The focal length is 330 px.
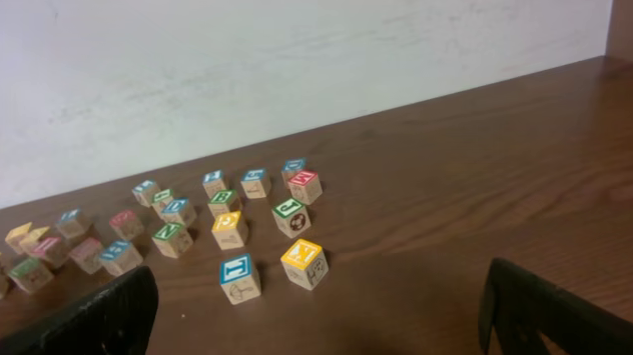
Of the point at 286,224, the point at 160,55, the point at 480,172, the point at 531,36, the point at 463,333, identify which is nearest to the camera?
the point at 463,333

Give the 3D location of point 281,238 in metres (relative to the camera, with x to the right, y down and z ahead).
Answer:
(-0.040, 0.070, 0.374)

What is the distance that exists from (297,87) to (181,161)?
0.893 feet

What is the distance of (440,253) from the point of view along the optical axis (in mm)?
303

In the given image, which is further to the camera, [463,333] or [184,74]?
[184,74]

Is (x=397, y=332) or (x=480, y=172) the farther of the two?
(x=480, y=172)

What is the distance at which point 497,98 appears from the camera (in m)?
0.55

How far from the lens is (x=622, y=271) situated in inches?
9.73

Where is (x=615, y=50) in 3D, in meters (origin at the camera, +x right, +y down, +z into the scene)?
(0.544, -0.232, 0.589)

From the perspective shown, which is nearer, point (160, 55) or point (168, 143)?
point (160, 55)

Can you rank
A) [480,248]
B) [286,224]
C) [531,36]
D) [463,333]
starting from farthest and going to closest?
[531,36] > [286,224] > [480,248] > [463,333]

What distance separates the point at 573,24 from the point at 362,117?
41.1 centimetres

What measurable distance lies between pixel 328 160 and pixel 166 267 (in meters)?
0.27

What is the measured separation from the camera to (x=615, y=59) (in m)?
0.57

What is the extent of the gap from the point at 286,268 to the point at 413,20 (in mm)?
471

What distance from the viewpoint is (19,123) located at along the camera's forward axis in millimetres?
575

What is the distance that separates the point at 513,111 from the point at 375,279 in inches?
14.87

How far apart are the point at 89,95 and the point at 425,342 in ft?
2.08

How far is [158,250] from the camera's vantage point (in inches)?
16.22

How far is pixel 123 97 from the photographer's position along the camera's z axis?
568 mm

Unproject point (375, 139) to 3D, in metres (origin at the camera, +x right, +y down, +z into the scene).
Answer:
(0.095, -0.062, 0.528)

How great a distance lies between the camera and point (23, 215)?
60.6 cm

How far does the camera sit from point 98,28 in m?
0.51
